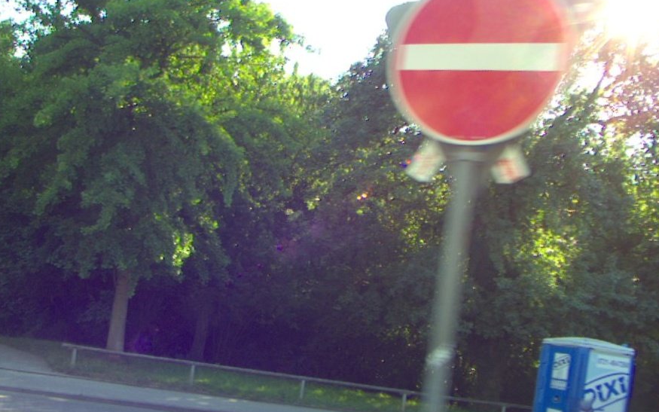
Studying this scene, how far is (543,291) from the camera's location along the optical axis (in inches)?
716

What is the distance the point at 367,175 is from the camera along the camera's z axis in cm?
1710

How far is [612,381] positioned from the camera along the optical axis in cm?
1447

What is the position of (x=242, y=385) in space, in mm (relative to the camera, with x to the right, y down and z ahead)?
(-2034, 4015, 17062)

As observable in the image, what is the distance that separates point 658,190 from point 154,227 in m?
13.8

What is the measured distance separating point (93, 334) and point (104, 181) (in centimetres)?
1350

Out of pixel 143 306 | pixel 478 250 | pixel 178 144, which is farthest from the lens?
pixel 143 306

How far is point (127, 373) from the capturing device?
1574 centimetres

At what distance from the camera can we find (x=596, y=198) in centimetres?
1976

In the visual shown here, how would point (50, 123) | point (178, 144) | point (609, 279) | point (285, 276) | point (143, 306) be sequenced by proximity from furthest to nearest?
point (143, 306) → point (285, 276) → point (609, 279) → point (178, 144) → point (50, 123)

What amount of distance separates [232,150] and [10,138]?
6.72 m

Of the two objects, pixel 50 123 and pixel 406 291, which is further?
pixel 406 291

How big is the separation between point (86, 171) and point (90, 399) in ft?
15.8

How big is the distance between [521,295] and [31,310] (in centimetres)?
1971

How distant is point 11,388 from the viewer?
11658 mm

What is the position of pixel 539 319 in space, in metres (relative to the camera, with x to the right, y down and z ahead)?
(4.79, 2.61, 18.31)

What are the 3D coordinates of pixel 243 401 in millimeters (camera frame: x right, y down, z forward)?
(-1746, 3853, 15007)

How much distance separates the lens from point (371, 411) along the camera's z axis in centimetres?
1640

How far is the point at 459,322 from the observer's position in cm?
2182

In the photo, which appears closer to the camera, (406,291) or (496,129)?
(496,129)

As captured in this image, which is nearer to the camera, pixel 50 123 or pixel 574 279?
pixel 50 123

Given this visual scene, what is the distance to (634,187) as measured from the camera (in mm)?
22007

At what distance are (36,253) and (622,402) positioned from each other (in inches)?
664
